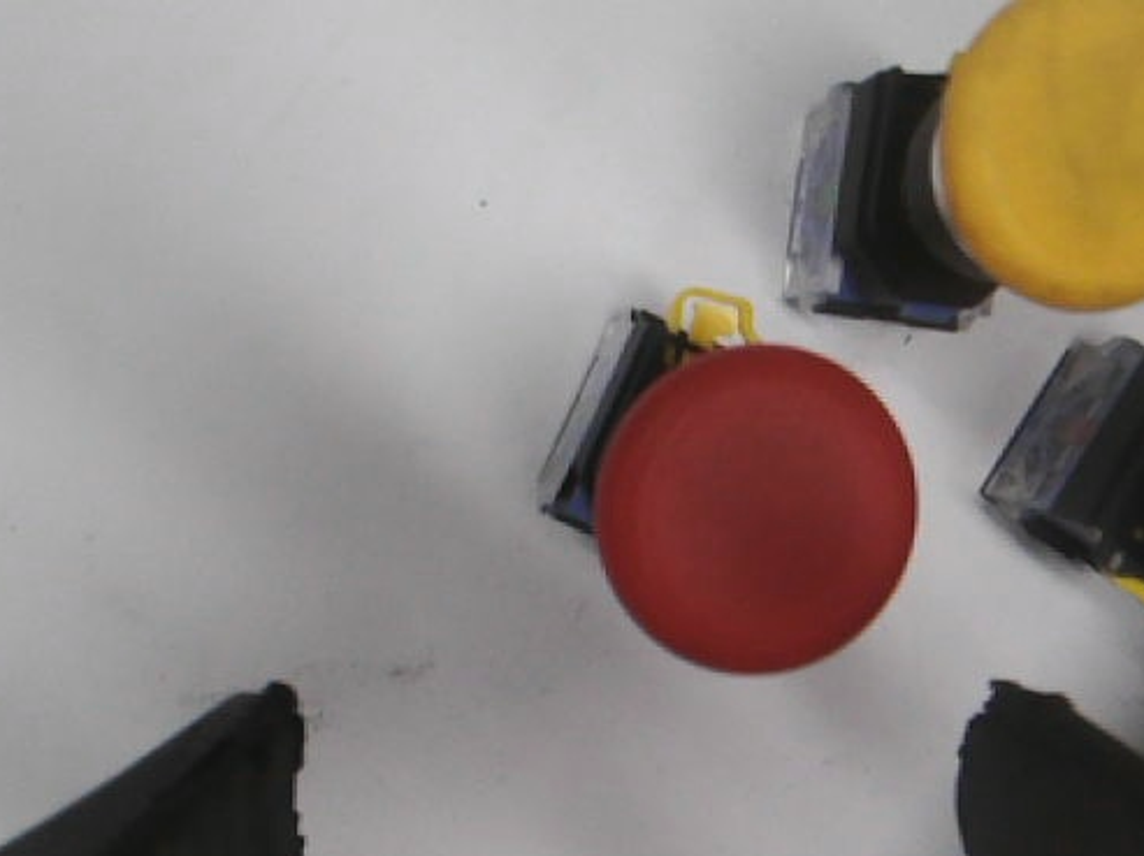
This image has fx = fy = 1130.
Which is closest to the camera between the white desk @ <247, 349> and the yellow button @ <1091, 144>?
Answer:
yellow button
the red button @ <755, 541> broader than 6 centimeters
Answer:
no
